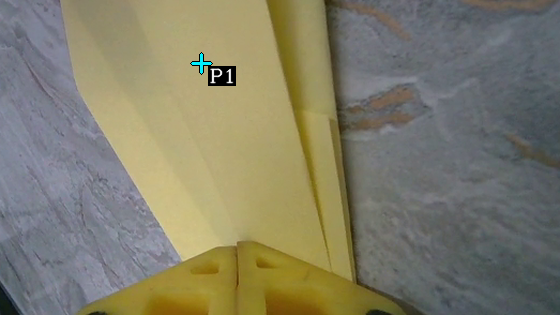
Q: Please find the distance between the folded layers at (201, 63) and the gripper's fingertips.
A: about 46 millimeters
